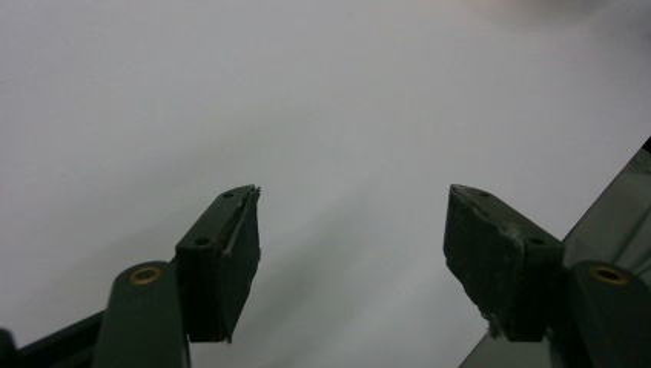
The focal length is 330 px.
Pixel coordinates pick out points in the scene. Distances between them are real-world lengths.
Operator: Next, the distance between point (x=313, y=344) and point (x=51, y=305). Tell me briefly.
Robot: I'd say 104 mm.
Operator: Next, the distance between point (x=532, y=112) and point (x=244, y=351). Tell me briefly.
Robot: I'd say 240 mm.
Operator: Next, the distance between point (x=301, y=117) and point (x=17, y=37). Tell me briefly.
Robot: I'd say 157 mm.
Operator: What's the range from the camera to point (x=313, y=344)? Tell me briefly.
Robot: The depth is 144 mm.
